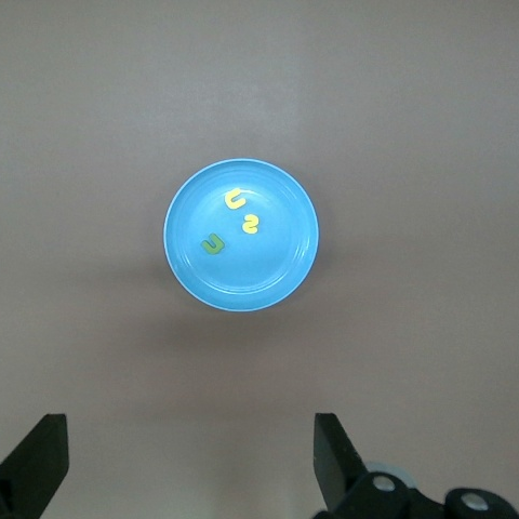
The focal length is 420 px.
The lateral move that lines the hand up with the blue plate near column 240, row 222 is 0.038 metres right.
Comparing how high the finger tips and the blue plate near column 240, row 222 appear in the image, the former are lower.
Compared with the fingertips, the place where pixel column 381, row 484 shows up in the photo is lower.
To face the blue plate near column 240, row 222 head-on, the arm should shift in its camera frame up.
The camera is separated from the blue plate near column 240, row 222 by 0.548 metres.
